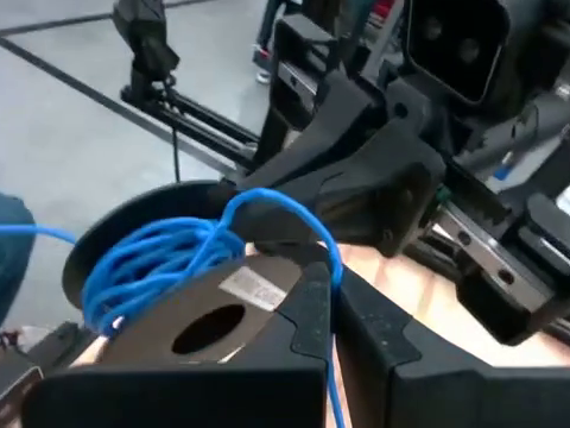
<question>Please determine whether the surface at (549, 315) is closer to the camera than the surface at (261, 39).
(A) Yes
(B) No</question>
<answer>(A) Yes</answer>
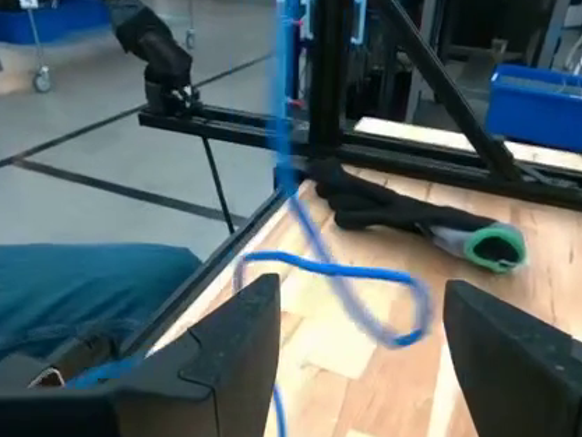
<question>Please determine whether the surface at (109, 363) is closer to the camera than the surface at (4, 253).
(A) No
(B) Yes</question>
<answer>(B) Yes</answer>
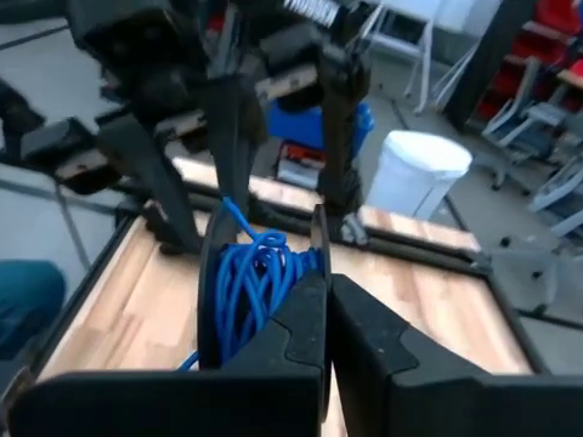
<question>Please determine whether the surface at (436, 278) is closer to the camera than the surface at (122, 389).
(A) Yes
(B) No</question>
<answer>(B) No</answer>
